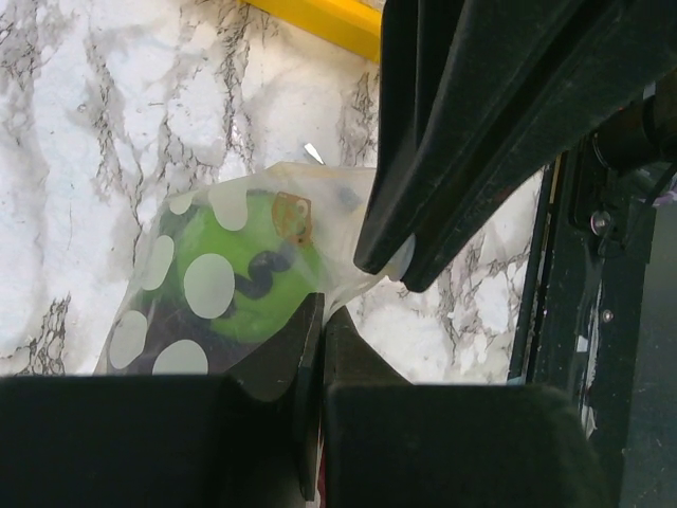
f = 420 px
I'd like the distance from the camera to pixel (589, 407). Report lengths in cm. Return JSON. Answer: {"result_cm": 41.2}
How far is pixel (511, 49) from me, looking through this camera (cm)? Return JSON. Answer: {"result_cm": 7.0}
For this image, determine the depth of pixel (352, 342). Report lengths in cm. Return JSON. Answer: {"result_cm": 10.1}
